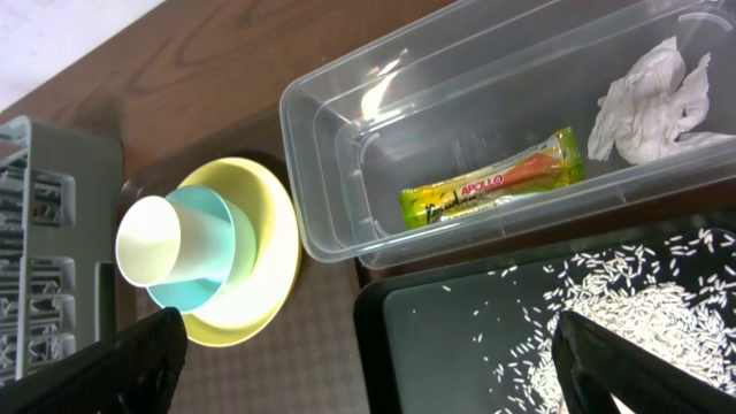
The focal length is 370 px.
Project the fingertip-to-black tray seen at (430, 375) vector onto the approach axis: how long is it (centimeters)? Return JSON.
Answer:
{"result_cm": 13.9}
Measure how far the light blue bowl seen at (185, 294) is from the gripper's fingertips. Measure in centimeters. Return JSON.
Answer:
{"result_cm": 31.7}
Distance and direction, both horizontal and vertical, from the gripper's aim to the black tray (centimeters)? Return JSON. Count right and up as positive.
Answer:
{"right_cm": 5.1, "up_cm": -17.2}
